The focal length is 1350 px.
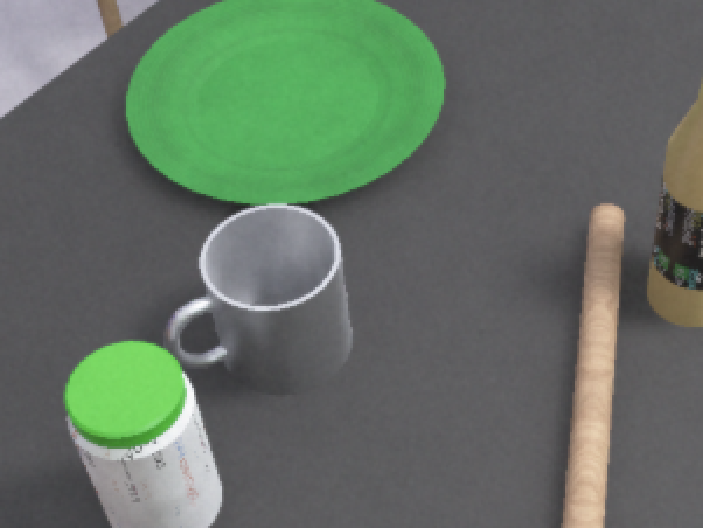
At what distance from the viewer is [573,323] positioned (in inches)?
36.33

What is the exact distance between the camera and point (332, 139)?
105.3 cm

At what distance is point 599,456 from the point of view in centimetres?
82.4

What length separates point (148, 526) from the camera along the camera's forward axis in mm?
807

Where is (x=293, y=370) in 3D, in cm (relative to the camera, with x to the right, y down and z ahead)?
(-3.8, 6.9, 88.3)

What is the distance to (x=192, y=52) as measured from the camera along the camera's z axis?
1121 millimetres

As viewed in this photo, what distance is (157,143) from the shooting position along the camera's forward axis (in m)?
1.05

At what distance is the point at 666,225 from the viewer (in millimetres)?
859

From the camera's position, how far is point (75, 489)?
0.87 m

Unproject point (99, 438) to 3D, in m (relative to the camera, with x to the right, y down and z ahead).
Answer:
(-0.136, 0.094, 0.743)

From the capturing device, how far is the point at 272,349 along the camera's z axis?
86.5 cm

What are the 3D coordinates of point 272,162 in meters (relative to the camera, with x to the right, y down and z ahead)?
(-0.060, -0.077, 1.042)
